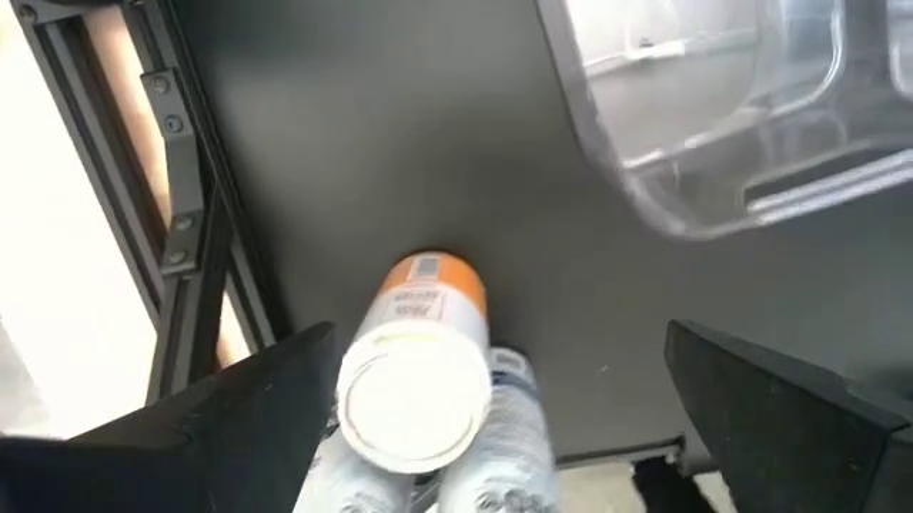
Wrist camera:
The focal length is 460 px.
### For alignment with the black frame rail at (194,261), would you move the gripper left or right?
left

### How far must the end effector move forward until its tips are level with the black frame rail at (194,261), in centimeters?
about 12.2cm

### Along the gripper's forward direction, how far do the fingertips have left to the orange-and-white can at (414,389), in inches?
about 2.5in

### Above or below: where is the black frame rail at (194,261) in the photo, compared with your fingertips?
above

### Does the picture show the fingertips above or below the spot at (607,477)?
above

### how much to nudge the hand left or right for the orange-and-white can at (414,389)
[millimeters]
29mm to the left

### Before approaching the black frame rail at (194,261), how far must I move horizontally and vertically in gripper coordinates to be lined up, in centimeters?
14.5cm to the left and 2.4cm down

